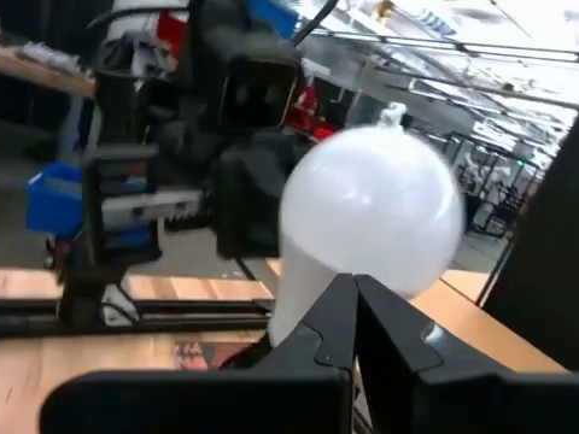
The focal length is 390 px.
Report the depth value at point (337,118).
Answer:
about 4.599 meters
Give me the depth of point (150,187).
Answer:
about 0.218 meters
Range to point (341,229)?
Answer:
about 0.109 meters
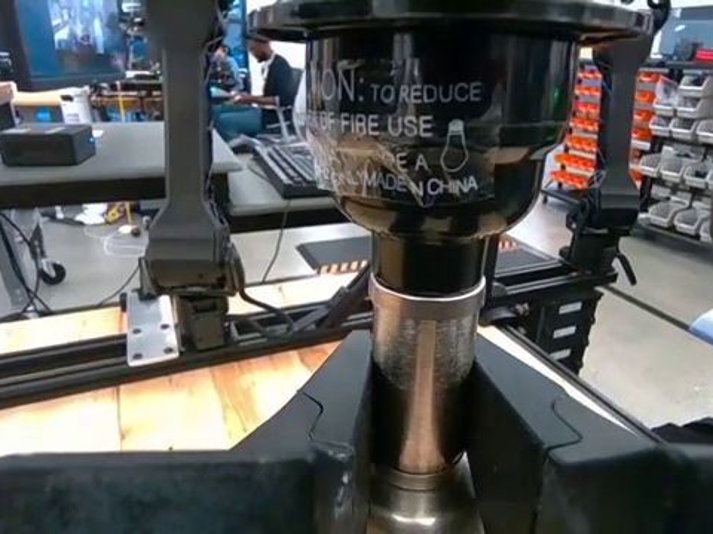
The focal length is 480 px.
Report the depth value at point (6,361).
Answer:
about 0.438 meters
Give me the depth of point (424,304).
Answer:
about 0.077 meters
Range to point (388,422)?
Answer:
about 0.085 meters
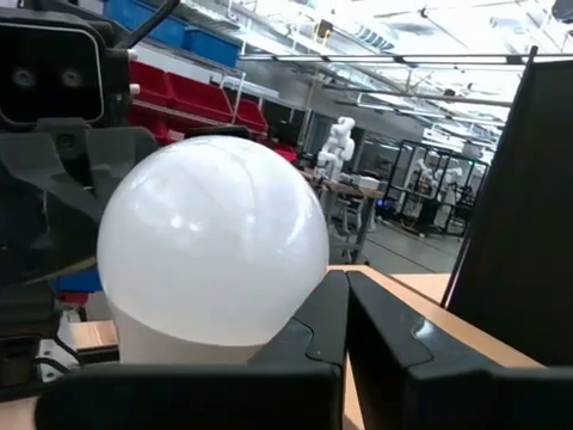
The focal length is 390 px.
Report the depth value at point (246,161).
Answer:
about 0.113 meters
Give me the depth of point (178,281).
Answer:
about 0.097 meters
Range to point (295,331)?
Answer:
about 0.068 meters
